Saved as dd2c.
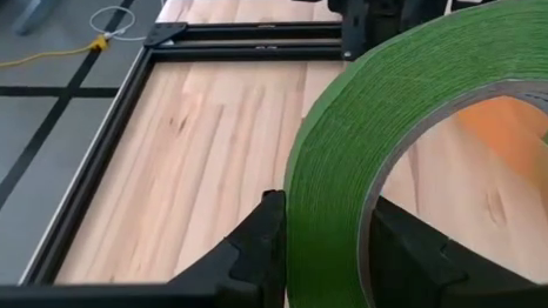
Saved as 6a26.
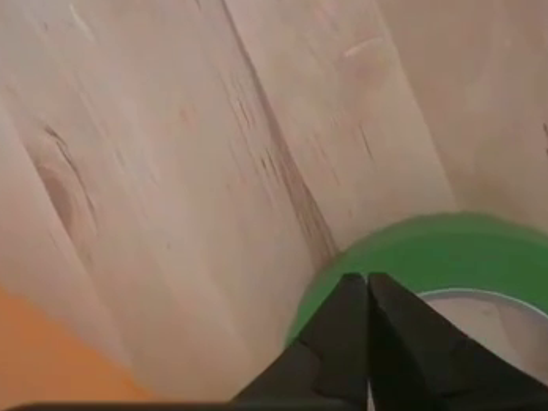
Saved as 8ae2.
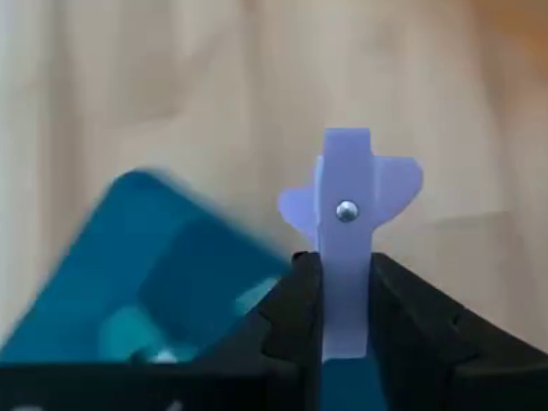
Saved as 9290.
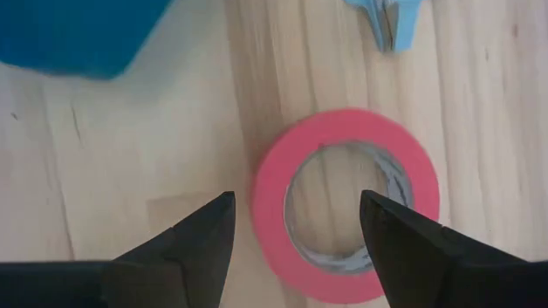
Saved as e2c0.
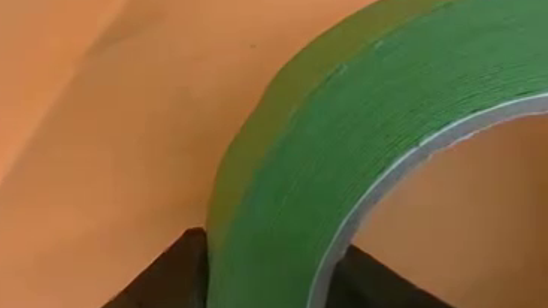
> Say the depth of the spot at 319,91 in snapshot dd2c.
approximately 54.0 cm
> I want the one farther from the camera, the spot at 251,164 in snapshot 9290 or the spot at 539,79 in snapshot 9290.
the spot at 539,79 in snapshot 9290
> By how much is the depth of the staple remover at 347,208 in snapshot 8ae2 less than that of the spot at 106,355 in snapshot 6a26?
10.9 cm
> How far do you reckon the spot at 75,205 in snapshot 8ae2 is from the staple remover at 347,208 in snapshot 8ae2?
approximately 22.9 cm
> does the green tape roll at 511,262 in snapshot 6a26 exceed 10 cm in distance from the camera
yep
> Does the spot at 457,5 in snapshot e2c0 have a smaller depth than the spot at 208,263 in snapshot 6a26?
yep
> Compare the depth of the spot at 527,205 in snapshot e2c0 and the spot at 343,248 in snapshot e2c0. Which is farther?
the spot at 527,205 in snapshot e2c0
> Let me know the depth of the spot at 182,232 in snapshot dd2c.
approximately 43.6 cm
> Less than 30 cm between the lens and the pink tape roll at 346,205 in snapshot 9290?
yep
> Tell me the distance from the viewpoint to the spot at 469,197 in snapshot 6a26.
approximately 16.6 cm
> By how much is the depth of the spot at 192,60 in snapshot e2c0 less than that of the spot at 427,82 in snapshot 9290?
8.4 cm
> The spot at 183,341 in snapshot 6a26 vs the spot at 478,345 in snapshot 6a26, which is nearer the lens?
the spot at 478,345 in snapshot 6a26
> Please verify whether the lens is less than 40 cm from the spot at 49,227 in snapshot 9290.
yep
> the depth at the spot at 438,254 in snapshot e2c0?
approximately 13.4 cm
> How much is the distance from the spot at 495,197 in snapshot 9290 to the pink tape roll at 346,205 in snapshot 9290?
approximately 12.0 cm
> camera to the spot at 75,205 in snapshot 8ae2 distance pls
approximately 28.2 cm
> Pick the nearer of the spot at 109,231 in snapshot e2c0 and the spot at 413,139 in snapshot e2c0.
the spot at 413,139 in snapshot e2c0
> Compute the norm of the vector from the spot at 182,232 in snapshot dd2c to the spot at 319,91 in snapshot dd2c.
approximately 26.5 cm
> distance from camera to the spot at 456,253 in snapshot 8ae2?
approximately 23.3 cm
